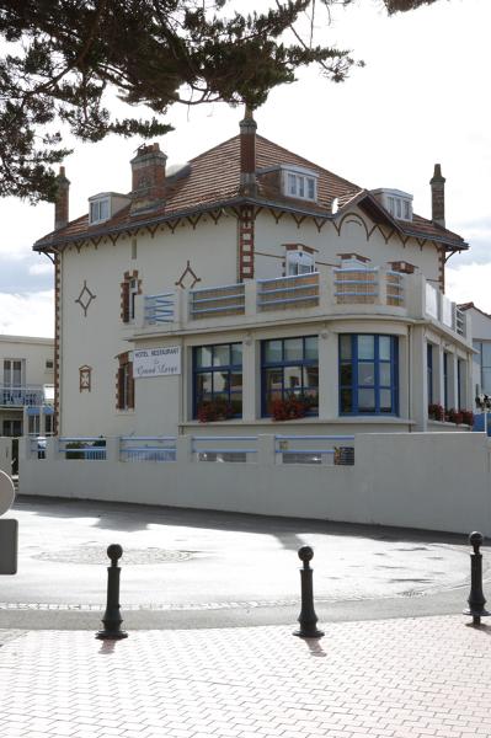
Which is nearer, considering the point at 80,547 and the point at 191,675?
the point at 191,675

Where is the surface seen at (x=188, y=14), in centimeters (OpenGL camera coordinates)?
(-65, 408, -1121)

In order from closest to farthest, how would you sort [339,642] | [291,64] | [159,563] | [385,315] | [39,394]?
[339,642], [291,64], [159,563], [385,315], [39,394]

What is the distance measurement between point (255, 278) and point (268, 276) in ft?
2.59

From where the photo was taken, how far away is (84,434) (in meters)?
37.8

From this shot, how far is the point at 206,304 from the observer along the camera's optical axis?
30.1 metres

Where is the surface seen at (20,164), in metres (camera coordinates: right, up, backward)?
(-3.24, 2.94, -14.02)

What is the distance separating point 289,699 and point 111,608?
2.65 metres

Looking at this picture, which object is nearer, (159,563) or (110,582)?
(110,582)

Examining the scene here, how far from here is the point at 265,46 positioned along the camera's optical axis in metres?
11.2

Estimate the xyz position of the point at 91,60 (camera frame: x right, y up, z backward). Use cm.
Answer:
(-183, 367, -1161)

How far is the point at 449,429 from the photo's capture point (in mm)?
31438

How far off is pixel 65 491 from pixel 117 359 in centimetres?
879

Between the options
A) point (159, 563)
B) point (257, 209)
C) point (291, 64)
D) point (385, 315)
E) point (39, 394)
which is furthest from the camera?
point (39, 394)

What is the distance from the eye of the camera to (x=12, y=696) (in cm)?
689

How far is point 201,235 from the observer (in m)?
33.7

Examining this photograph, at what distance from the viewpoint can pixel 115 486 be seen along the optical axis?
2705cm

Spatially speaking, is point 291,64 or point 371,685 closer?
point 371,685

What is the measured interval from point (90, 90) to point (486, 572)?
28.5ft

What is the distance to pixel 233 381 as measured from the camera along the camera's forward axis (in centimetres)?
2939

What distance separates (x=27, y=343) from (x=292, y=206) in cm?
2870

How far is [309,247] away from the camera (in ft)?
111

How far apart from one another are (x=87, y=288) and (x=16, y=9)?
27.2 m
